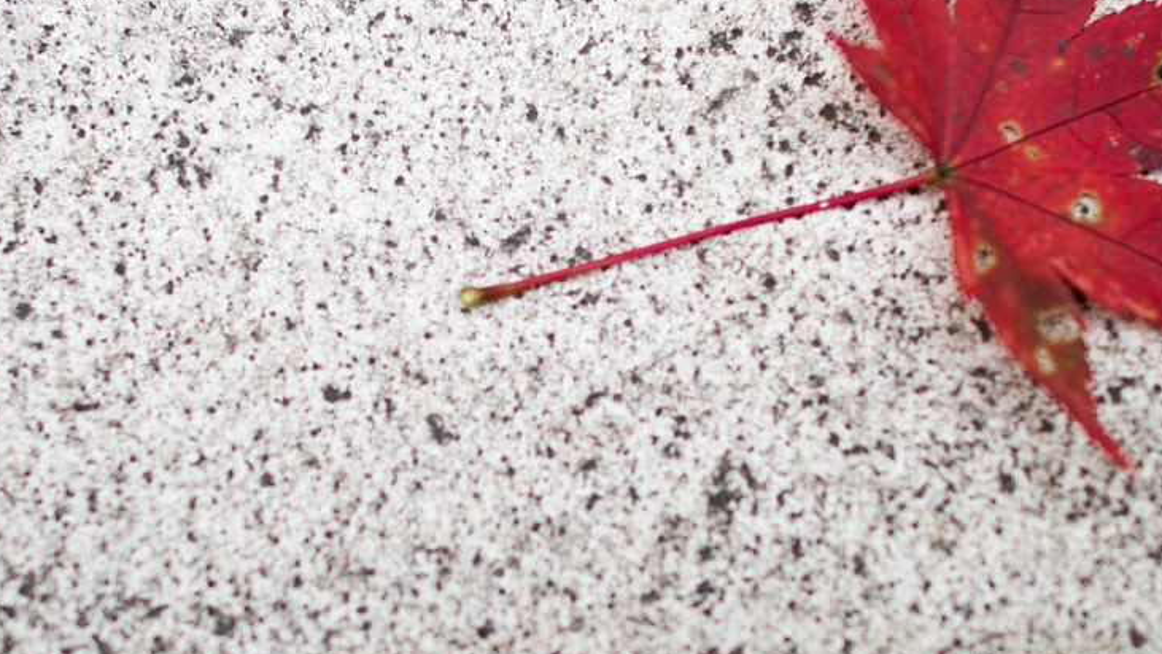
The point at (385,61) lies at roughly 15.9 cm from the camera.
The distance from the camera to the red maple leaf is 15.3 cm.
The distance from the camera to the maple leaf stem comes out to 15.5 cm.
